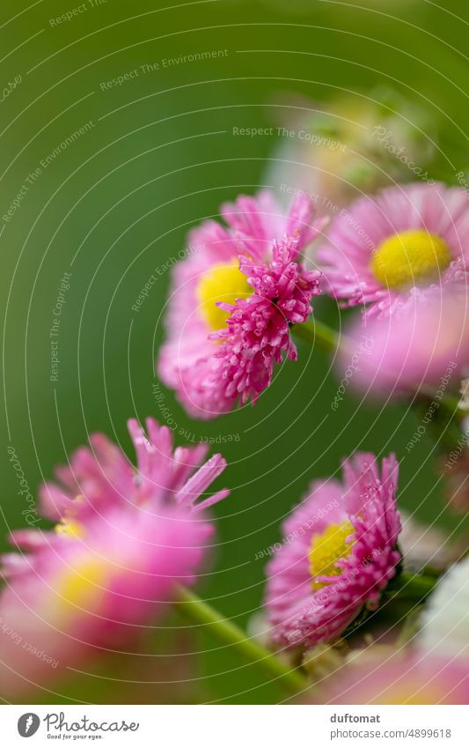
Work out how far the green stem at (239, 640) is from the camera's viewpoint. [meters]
Maybe 0.143 meters.
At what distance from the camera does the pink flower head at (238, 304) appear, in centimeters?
It's 15.0 centimeters away.
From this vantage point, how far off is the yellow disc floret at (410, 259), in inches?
Roughly 6.0 inches from the viewpoint.
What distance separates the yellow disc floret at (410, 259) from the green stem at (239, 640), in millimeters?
Just about 51 millimeters.
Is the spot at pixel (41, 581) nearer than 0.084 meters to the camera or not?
no
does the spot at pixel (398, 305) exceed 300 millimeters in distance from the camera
no
